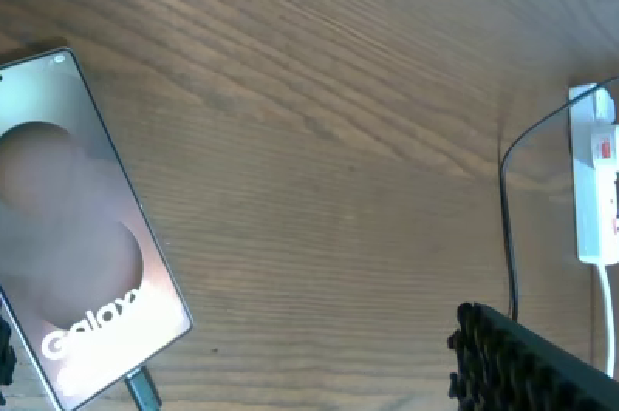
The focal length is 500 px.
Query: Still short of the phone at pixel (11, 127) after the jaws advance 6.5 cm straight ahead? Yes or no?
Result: yes
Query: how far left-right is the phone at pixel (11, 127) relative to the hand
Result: left by 11 cm
